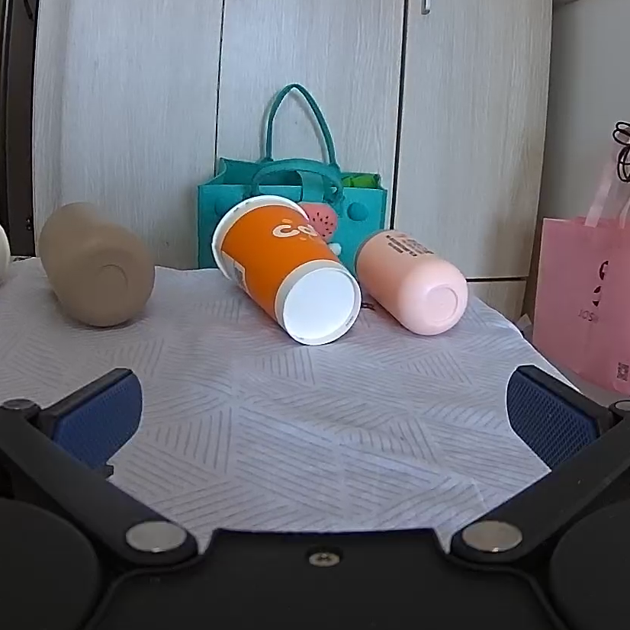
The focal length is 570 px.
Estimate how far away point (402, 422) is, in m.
0.298
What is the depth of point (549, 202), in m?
1.194
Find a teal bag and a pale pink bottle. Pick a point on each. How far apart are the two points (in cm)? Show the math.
Teal bag: at (355, 199), depth ≈ 88.1 cm
Pale pink bottle: at (422, 289), depth ≈ 40.7 cm
Offset in the image plane ≈ 10.5 cm
Depth offset = 88.1 − 40.7 = 47.4 cm
Distance = √(offset in the image plane² + depth offset²) = √(10.5² + 47.4²) = 48.5 cm
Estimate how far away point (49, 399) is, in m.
0.279
